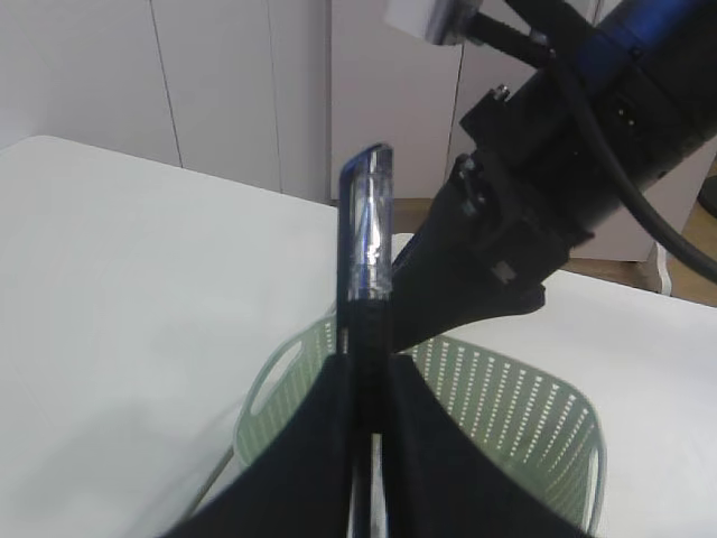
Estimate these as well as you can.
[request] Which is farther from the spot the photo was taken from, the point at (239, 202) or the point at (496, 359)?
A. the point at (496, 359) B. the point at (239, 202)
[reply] B.
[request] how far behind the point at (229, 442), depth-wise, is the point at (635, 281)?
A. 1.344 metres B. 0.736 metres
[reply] A.
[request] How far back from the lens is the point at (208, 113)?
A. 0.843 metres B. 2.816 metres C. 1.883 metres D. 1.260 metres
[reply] D.
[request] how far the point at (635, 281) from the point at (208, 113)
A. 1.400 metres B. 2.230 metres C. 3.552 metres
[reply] A.
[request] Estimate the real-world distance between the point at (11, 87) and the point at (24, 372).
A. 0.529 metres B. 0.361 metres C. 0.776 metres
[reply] A.
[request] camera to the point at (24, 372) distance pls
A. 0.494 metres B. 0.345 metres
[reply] A.
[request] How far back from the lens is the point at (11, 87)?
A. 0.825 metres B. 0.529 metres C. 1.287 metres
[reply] A.
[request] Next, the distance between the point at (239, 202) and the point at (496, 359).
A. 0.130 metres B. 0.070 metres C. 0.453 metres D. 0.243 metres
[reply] C.
